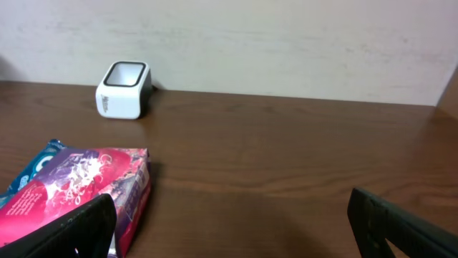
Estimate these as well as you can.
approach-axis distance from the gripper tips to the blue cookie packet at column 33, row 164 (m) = 0.185
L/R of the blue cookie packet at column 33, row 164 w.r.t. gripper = left
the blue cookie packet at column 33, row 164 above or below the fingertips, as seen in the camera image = above
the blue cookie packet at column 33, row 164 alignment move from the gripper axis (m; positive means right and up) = (-0.259, -0.100)
